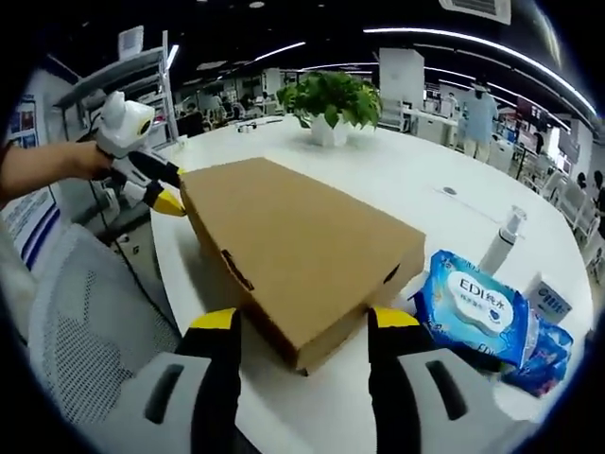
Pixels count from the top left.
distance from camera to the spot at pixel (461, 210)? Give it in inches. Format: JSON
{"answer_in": 13.4}
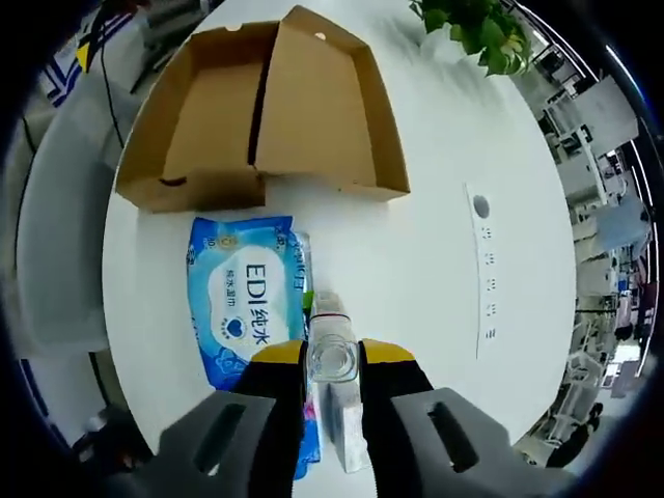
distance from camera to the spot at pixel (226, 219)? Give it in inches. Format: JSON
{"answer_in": 9.0}
